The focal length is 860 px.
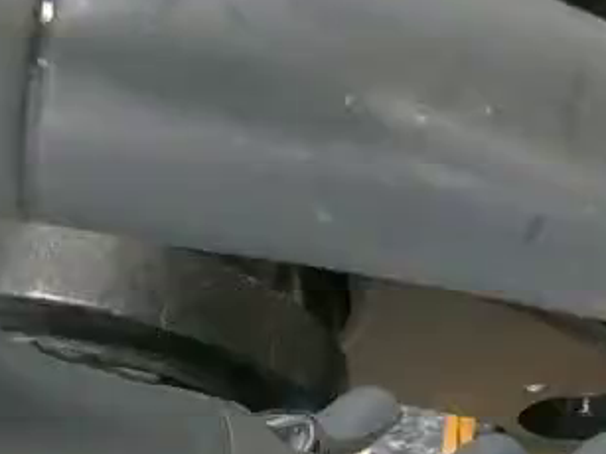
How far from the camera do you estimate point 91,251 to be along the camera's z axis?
0.16m

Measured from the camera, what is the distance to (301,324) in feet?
0.59

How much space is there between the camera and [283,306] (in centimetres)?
17.7

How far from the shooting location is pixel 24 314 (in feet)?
0.52
